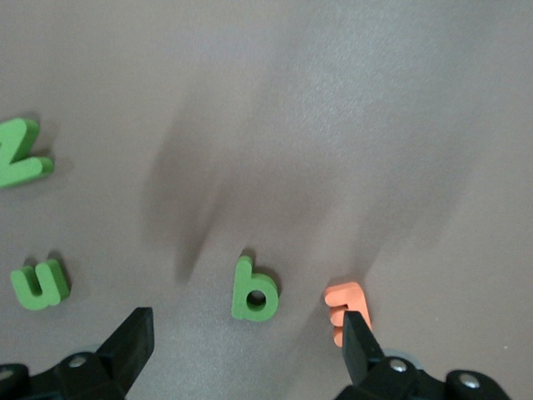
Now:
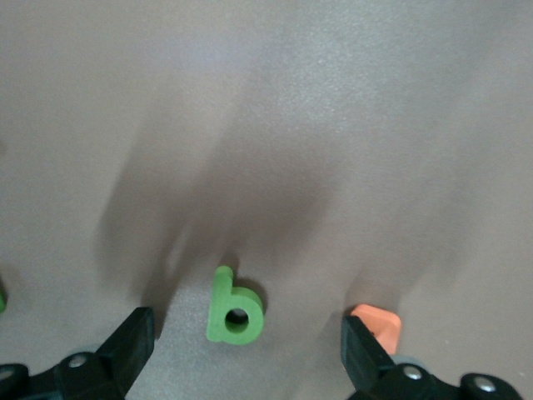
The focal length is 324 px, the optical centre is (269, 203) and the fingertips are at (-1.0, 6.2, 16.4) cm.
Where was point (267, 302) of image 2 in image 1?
[281, 285]
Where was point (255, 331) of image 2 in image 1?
[271, 310]
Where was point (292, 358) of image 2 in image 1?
[300, 336]
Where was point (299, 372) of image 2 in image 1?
[305, 349]
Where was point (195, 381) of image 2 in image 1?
[222, 355]
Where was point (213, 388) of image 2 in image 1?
[237, 362]
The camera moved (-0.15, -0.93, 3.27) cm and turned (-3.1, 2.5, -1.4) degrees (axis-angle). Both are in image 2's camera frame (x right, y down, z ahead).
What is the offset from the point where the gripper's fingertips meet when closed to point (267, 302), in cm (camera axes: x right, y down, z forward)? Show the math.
In image 1: (281, 285)
Lens distortion: small
With the camera's turn undone = (281, 285) rotated by (3.1, -2.5, 1.4) degrees = (265, 267)
Shift in y = 267 - 302 = -35 px
Pixels from centre = 267 - 203 = 64 px
Depth = (focal length * move down - pixels from centre * move ahead) / shift = (324 * (-0.93) - 64 * 3.27) / (-35) = (-301.32 - 209.28) / (-35) = -510.6 / (-35) = 14.6 cm
Right of the camera = (x - centre x) * depth / focal length = (267 - 269) * 14.6 / 324 = -0.1 cm
Down from the camera = (y - centre y) * depth / focal length = (302 - 203) * 14.6 / 324 = 4.5 cm
Offset = (right, down, depth) - fingertips = (-0.1, 4.5, 14.6) - (-1.0, 6.2, 16.4) = (0.9, -1.7, -1.8) cm
Would closing now pinch that exact spot? no
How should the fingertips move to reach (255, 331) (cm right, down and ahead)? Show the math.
In image 1: (271, 310)
Lens distortion: small
With the camera's turn undone = (271, 310) rotated by (3.1, -2.5, 1.4) degrees = (255, 291)
Shift in y = 291 - 331 = -40 px
Pixels from centre = 291 - 203 = 88 px
Depth = (focal length * move down - pixels from centre * move ahead) / shift = (324 * (-0.93) - 88 * 3.27) / (-40) = (-301.32 - 287.76) / (-40) = -589.08 / (-40) = 14.7 cm
Right of the camera = (x - centre x) * depth / focal length = (255 - 269) * 14.7 / 324 = -0.6 cm
Down from the camera = (y - centre y) * depth / focal length = (331 - 203) * 14.7 / 324 = 5.8 cm
Offset = (right, down, depth) - fingertips = (-0.6, 5.8, 14.7) - (-1.0, 6.2, 16.4) = (0.4, -0.4, -1.7) cm
Would closing now pinch that exact spot? yes
